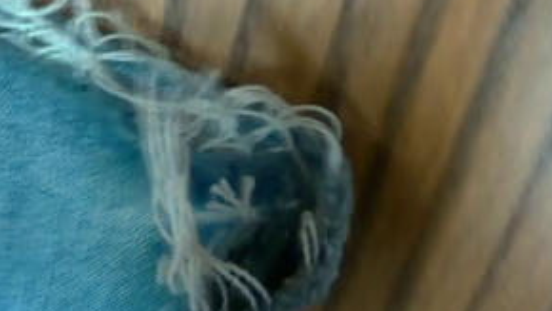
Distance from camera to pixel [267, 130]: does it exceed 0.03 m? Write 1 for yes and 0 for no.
1
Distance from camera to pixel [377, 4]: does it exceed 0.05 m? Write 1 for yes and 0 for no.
1
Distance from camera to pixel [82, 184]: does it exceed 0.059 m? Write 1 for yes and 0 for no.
1
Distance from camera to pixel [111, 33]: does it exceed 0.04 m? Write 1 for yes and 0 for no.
1
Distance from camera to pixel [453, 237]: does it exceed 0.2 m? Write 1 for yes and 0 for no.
0
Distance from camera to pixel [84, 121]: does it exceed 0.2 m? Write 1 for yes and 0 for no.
0
